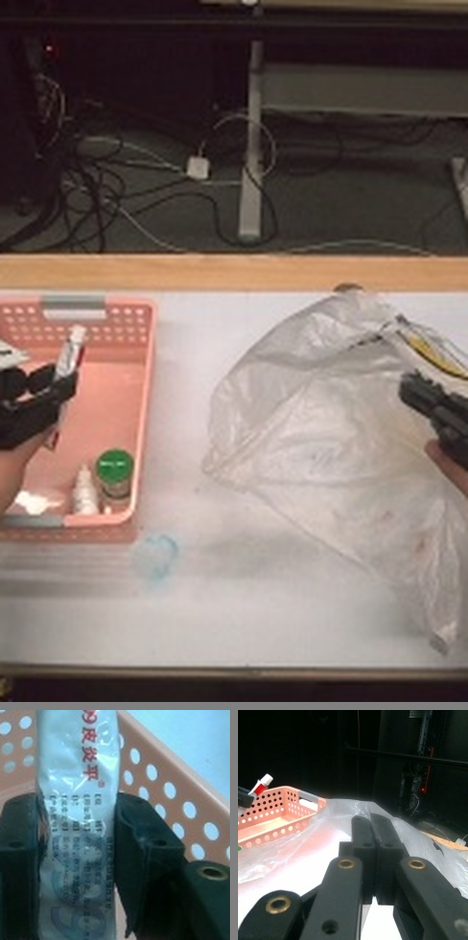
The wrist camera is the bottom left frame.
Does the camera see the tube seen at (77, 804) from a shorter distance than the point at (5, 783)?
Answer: Yes
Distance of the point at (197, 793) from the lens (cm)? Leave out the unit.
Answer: 16.9
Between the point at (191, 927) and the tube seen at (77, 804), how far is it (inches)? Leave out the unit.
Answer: 1.6
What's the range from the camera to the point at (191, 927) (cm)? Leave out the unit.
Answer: 7.6
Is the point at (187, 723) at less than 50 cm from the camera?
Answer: Yes
